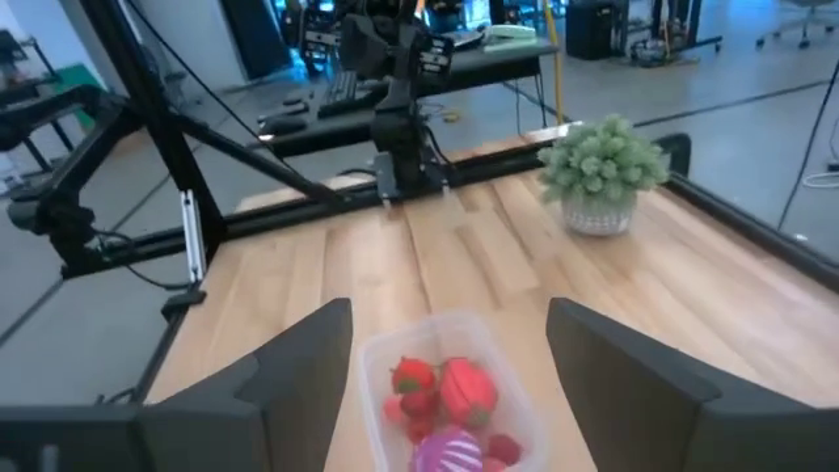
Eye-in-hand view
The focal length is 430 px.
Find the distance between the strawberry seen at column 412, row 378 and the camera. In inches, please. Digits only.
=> 15.0
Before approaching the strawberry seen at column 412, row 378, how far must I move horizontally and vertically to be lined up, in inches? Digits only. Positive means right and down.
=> -0.6, 7.7
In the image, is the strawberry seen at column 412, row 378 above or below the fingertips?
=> below
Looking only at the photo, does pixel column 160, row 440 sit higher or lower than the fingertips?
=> lower
